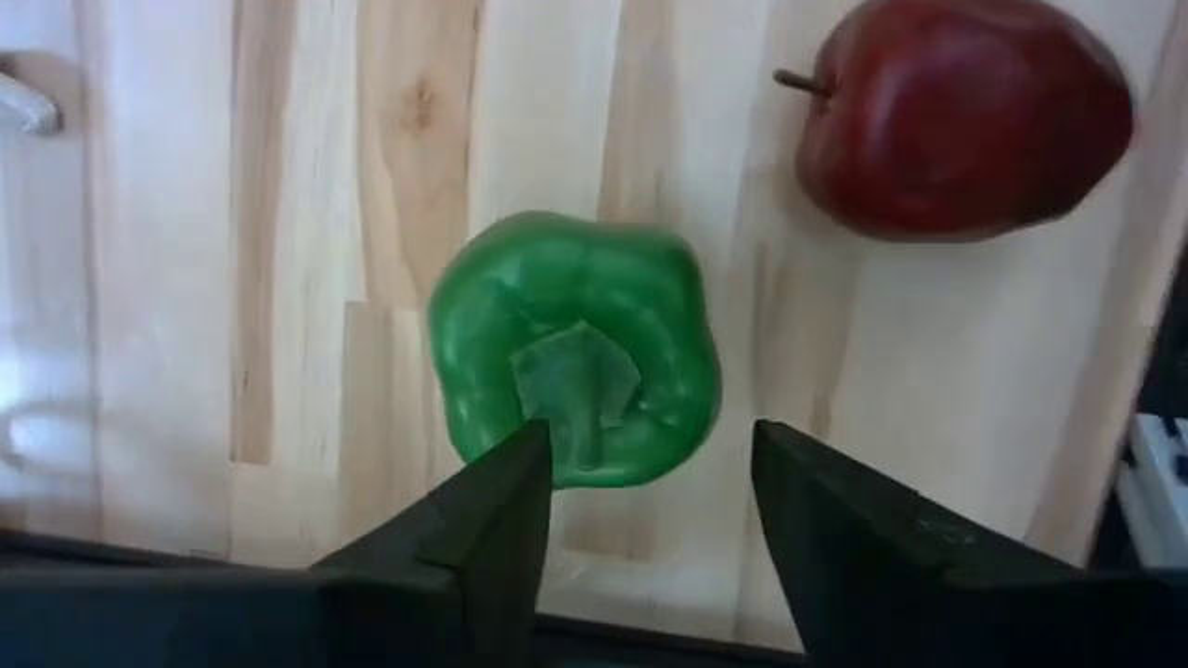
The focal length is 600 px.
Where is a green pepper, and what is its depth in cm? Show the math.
Location: (572, 349)
Edges: (433, 349), (715, 349)
Size in pixels = 715 - 433 = 282 px
True size ≈ 6.3 cm
Distance from the camera = focal length · true size / size in pixels = 600 · 6.3 / 282 = 13.4 cm
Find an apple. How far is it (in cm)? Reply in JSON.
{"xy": [960, 115], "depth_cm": 13.4}
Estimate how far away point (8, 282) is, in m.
0.23
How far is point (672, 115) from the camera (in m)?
0.20
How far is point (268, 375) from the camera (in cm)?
22.5
